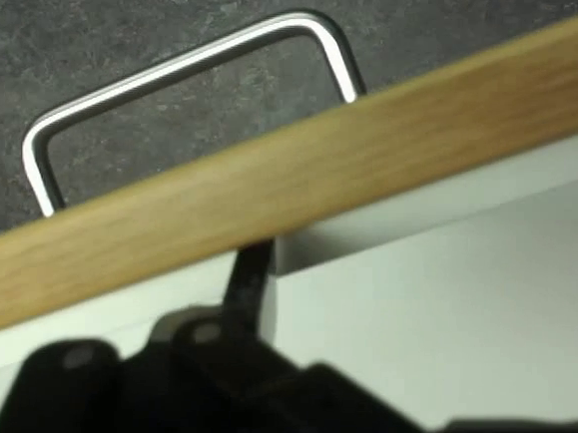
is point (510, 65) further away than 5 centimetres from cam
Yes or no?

yes

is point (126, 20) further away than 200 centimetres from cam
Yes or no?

no

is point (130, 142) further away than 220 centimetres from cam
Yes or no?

no

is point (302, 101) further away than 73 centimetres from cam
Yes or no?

yes

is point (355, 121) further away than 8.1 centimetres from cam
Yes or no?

yes

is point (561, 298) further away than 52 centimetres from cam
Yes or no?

no

